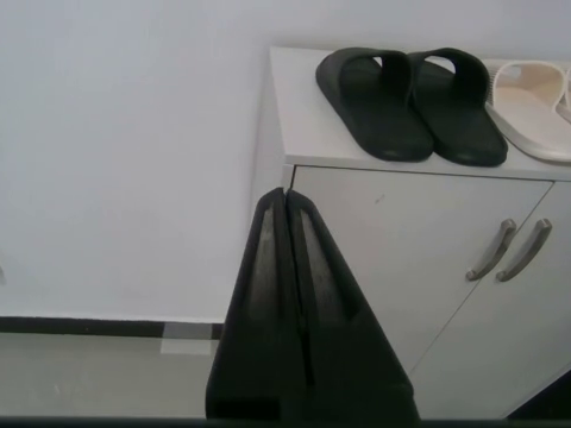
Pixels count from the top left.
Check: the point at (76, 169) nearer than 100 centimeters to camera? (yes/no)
yes
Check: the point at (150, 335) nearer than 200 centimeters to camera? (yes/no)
yes
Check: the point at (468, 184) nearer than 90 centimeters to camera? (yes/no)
yes
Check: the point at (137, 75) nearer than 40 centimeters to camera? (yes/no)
no
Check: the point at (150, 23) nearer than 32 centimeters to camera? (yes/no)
no
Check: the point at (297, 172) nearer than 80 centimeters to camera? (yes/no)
yes
